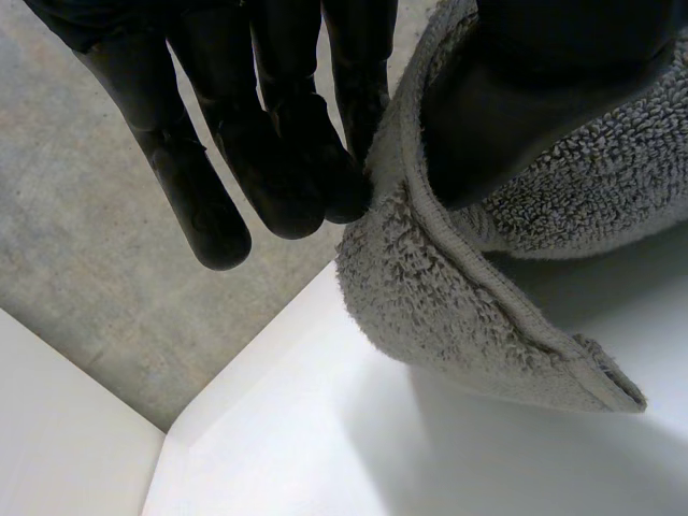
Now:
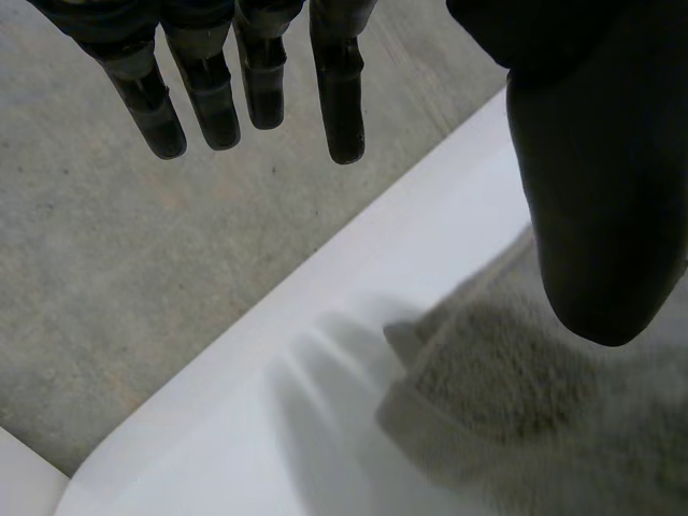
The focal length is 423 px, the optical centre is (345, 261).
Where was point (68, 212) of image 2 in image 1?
[149, 249]
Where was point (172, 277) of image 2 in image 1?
[223, 290]
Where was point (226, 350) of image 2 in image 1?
[265, 342]
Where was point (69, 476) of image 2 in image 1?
[165, 433]
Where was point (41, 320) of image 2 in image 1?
[137, 326]
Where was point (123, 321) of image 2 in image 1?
[191, 324]
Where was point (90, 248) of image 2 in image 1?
[166, 274]
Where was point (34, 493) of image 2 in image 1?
[146, 441]
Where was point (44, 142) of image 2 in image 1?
[130, 202]
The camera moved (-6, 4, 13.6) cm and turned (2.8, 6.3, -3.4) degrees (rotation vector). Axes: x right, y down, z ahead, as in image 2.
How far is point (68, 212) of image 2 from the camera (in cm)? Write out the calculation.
Same point in image 1: (149, 249)
Lens distortion: small
Corrected for the turn = (149, 249) rotated by (-2.8, -6.3, 3.4) degrees = (90, 256)
Disparity in y = 256 - 212 = 44 px
Pixels from centre = 256 - 261 = -5 px
Depth = (focal length * move down - pixels from centre * move ahead) / disparity = (423 * 4 - (-5) * 13.6) / 44 = (1692 - (-68)) / 44 = 1760 / 44 = 40.0 cm
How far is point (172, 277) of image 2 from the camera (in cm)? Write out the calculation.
Same point in image 1: (223, 290)
Lens distortion: small
Corrected for the turn = (223, 290) rotated by (-2.8, -6.3, 3.4) degrees = (168, 303)
Disparity in y = 303 - 277 = 26 px
Pixels from centre = 303 - 261 = 42 px
Depth = (focal length * move down - pixels from centre * move ahead) / disparity = (423 * 4 - 42 * 13.6) / 26 = (1692 - 571.2) / 26 = 1120.8 / 26 = 43.1 cm
